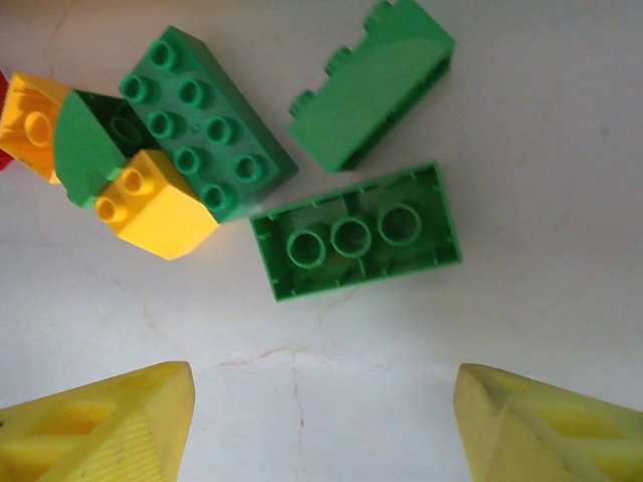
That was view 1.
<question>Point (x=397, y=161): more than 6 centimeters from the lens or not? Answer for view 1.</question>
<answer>yep</answer>
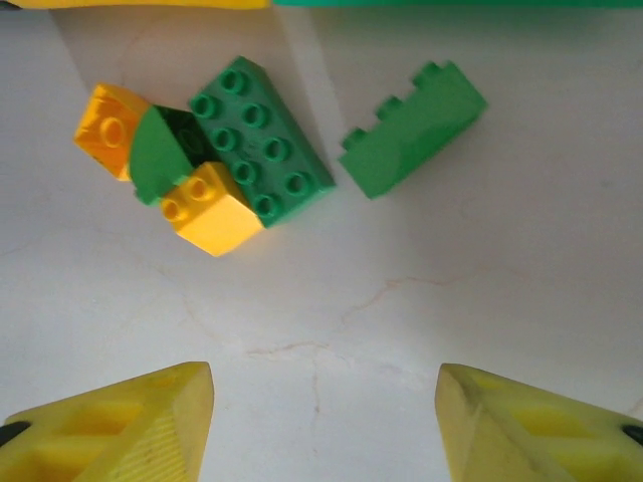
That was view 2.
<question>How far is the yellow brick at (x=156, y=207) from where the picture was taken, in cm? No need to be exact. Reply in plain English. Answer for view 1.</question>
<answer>Approximately 14 centimeters.</answer>
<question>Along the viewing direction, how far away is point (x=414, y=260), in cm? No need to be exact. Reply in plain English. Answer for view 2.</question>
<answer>It's about 17 centimeters away.</answer>
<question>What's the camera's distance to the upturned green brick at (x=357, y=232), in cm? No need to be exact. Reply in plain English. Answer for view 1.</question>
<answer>Its depth is about 13 centimeters.</answer>
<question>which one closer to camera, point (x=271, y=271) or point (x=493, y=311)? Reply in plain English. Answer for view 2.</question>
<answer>Looks like point (x=493, y=311).</answer>
